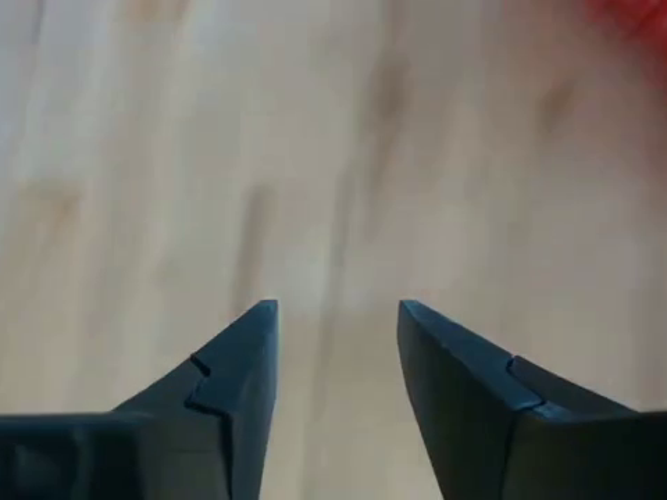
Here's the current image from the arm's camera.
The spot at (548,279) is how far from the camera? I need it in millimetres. 185 millimetres or so.
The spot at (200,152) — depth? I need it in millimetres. Approximately 212 millimetres.
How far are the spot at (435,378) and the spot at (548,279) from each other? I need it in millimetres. The distance is about 122 millimetres.
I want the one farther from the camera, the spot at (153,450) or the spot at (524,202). The more distant is the spot at (524,202).
